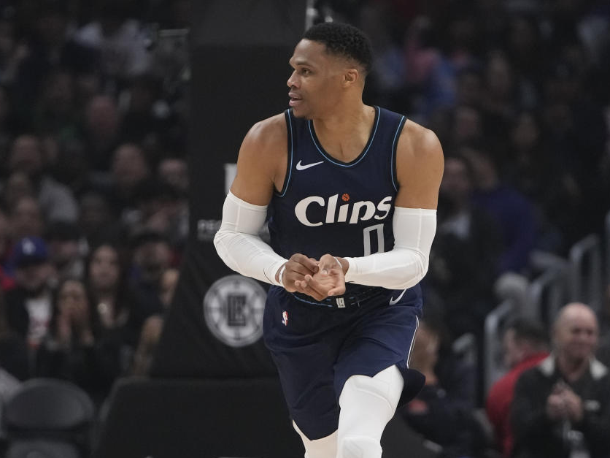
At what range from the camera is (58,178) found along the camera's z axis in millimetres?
21197

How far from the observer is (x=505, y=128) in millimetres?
22007

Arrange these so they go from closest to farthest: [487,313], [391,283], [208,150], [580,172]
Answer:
[391,283]
[208,150]
[487,313]
[580,172]

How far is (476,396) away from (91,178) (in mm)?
5032

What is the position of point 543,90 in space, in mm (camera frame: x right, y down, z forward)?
(2311, -1345, 24020)

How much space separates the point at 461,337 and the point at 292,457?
6082 millimetres

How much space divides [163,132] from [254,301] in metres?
10.1

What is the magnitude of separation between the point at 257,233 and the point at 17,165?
11390 millimetres

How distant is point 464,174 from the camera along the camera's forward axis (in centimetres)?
1945

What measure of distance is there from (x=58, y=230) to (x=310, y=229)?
959 cm

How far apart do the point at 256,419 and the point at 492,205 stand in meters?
7.78

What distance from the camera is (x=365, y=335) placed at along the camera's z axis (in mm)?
9695

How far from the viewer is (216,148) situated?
505 inches

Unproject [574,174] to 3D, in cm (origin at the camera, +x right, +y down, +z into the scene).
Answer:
(239, -49, 2197)

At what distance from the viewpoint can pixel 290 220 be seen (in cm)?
978

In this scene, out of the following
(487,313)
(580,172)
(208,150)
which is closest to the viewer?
(208,150)

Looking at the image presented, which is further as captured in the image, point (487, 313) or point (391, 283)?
point (487, 313)

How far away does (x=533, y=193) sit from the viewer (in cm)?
2112

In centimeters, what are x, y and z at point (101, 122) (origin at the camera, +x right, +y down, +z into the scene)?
(-187, -98, 2277)

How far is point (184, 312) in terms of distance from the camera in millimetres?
12949

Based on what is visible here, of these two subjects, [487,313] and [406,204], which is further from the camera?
[487,313]

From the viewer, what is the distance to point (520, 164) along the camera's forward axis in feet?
69.6

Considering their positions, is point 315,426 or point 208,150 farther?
point 208,150
